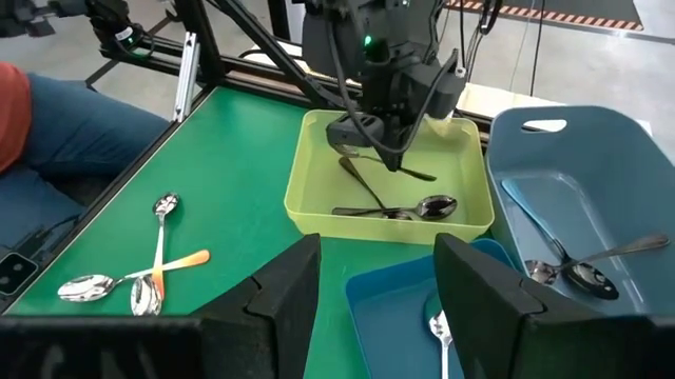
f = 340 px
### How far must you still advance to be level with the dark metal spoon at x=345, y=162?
roughly 41.7 cm

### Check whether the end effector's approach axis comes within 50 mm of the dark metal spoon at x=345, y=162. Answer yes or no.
no

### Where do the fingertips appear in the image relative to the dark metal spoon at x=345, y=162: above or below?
below

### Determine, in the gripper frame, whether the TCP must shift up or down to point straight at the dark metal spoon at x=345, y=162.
down

